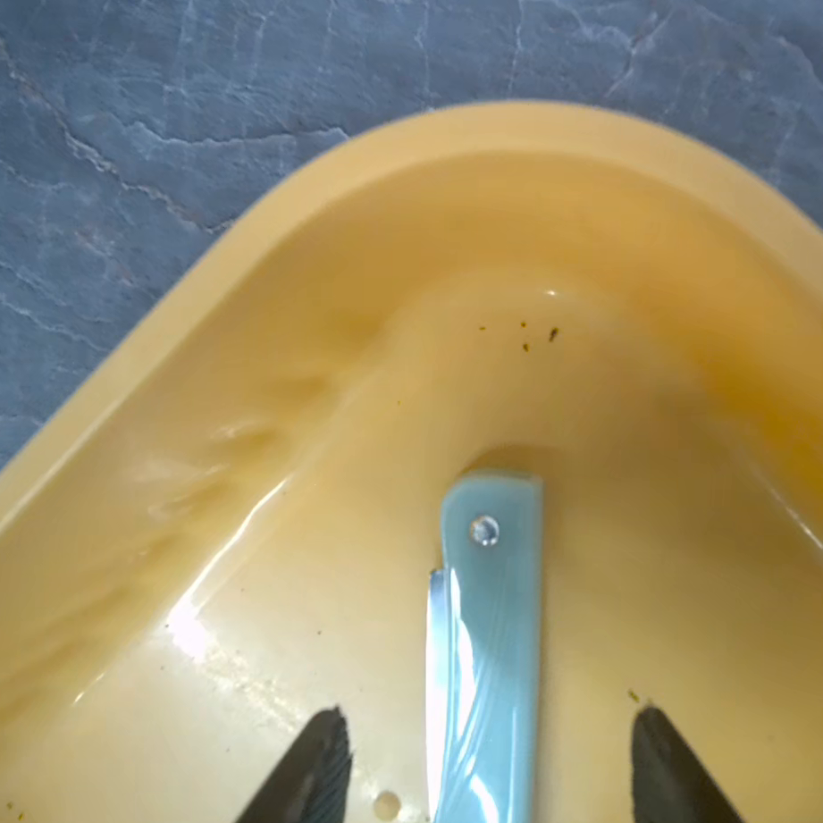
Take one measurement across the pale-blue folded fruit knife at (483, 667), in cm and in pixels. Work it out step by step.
Real size ≈ 2.3 cm
Edges: (428, 667), (540, 669)
Size in pixels = √((540 - 428)² + (669 - 667)²) = 112 px
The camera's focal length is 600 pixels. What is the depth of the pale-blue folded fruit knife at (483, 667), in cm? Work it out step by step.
Distance = focal length × real size / size in pixels = 600 × 2.3 / 112 = 12.3 cm
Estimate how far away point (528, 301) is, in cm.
13.5
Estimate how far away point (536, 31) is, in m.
0.146
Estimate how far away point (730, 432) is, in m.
0.132
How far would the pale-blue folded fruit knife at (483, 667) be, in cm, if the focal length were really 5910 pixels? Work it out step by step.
Distance = focal length × real size / size in pixels = 5910 × 2.3 / 112 = 121.4 cm
